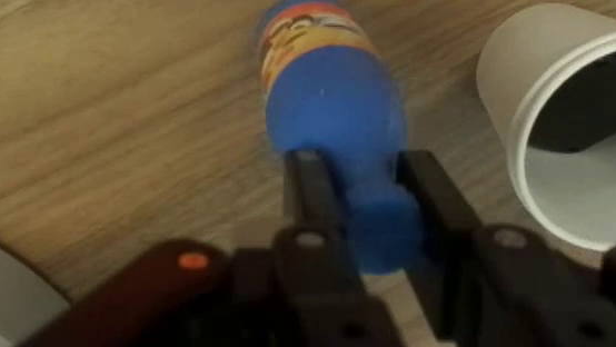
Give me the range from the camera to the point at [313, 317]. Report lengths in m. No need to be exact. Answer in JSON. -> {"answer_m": 0.10}
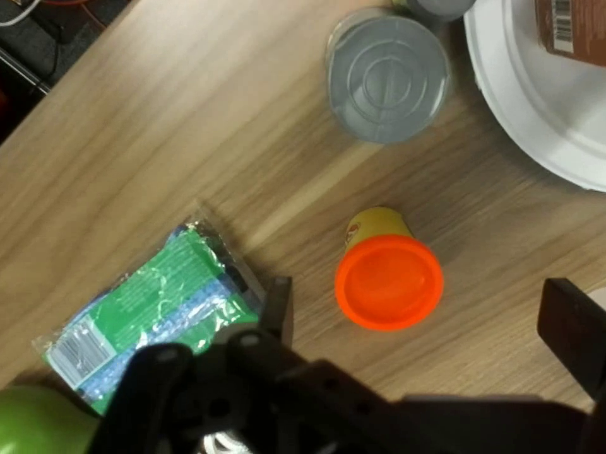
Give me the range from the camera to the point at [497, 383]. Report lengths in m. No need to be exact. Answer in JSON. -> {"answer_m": 0.31}
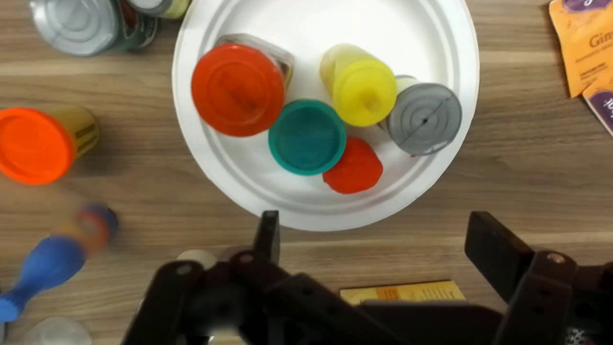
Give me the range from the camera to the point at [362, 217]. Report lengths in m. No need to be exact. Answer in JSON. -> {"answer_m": 0.29}
